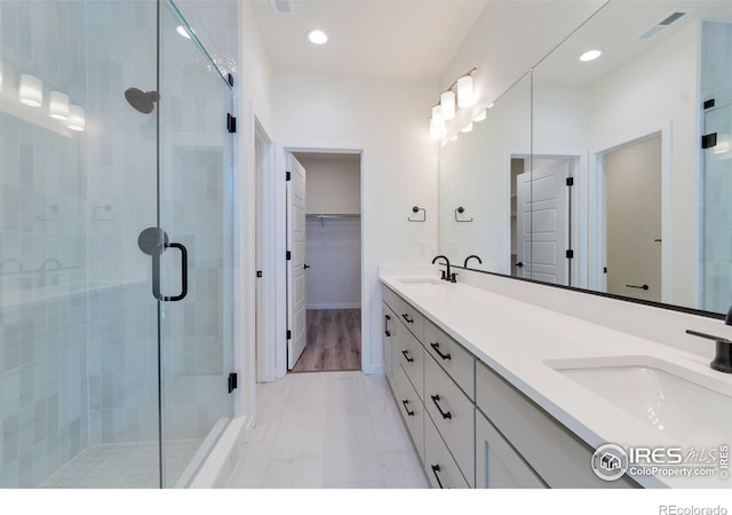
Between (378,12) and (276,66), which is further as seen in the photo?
(276,66)

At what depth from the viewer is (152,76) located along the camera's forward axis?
160cm

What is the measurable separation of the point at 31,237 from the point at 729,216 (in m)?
2.75

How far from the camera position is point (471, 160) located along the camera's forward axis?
226 centimetres

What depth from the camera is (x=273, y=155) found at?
2564 millimetres

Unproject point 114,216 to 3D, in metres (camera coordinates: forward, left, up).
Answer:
(1.71, 1.49, 0.24)

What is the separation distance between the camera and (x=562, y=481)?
1.87ft

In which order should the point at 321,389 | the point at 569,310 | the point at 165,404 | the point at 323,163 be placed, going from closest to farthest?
the point at 569,310
the point at 165,404
the point at 321,389
the point at 323,163

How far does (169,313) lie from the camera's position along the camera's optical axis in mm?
1537

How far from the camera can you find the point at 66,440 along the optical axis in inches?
61.6

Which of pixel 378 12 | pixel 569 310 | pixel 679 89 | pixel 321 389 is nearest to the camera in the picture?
pixel 679 89

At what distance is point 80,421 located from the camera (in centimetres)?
164

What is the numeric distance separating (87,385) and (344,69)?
3.02m

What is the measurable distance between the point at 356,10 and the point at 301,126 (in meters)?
0.98

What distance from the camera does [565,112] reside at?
1.36 metres

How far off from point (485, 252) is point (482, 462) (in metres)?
1.50

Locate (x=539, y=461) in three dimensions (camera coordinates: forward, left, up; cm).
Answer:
(62, -38, -44)

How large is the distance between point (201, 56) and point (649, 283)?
2.32m

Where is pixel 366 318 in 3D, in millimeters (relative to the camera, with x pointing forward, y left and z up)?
(2770, -6, -591)

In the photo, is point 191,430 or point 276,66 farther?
point 276,66

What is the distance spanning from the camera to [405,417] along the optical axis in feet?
5.91

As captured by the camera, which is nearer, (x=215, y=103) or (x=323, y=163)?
(x=215, y=103)

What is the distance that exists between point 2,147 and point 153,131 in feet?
1.98
